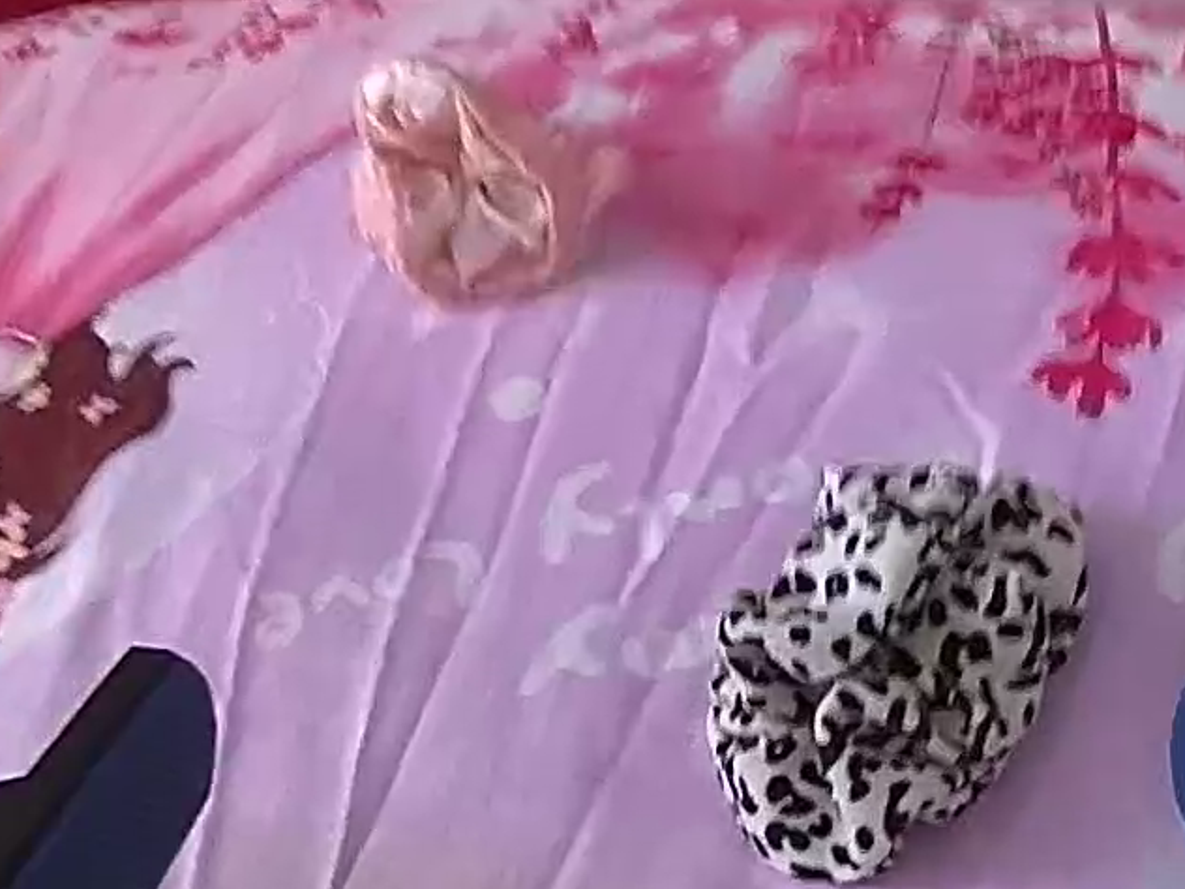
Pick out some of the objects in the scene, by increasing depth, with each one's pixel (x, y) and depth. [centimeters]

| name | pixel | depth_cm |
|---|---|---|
| leopard print scrunchie | [912, 638] | 19.2 |
| pink plush cloth | [469, 197] | 29.7 |

